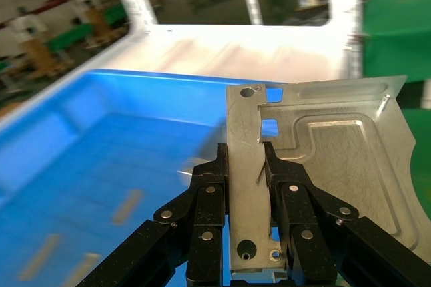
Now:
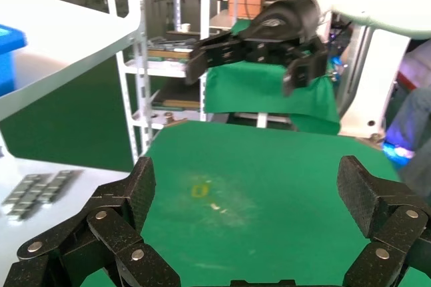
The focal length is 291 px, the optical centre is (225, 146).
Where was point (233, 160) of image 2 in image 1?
out of view
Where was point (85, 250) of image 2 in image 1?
on the gripper
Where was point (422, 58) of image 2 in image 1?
out of view
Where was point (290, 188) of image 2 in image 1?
out of view
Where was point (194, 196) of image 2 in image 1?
out of view
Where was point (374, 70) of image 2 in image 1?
out of view
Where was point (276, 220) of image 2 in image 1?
out of view
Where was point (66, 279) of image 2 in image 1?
on the gripper
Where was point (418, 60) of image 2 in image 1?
out of view
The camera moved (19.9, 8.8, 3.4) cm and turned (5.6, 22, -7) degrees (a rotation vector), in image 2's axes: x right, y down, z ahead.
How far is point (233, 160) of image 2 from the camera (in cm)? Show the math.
In image 1: out of view, so can't triangulate
Depth by eye ≈ 65.9 cm
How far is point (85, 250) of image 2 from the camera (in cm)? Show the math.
In image 1: it moves with the camera, so can't triangulate
Depth by eye ≈ 10.0 cm
